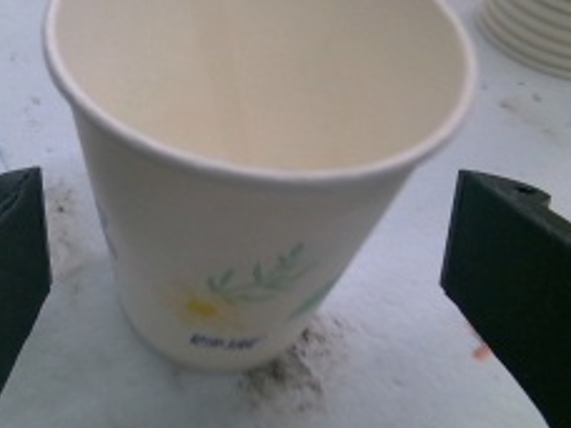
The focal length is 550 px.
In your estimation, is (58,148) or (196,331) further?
(58,148)

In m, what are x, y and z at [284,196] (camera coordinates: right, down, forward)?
(0.000, -0.002, 0.067)

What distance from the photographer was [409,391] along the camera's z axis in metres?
0.143

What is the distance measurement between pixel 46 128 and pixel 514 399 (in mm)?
161

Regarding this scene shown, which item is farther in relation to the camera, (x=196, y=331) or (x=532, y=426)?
(x=532, y=426)

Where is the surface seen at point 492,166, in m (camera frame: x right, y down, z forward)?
(0.071, -0.017, 0.204)

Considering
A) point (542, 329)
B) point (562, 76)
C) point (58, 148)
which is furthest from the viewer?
point (562, 76)

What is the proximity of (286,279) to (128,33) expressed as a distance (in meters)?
0.059

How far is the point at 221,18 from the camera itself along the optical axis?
0.122 meters

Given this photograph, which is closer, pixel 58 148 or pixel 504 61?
pixel 58 148

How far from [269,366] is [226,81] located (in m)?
0.071

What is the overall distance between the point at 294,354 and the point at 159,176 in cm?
8.8

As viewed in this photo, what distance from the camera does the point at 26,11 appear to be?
21.9 cm

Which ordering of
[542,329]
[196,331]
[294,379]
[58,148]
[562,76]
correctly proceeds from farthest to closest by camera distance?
[562,76] → [58,148] → [294,379] → [196,331] → [542,329]

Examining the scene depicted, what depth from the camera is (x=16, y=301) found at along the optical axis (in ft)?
0.271

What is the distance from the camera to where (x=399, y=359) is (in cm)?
14.9

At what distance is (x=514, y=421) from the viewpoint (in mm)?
144

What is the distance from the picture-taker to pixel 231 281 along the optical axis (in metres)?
0.097

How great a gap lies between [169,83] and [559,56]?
196 mm

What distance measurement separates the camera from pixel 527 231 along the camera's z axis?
0.291ft

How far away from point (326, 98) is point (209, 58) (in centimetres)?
3.0

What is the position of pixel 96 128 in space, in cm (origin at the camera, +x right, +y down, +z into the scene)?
(-2.5, -1.1, 6.8)

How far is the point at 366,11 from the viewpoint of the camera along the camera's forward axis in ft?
0.379
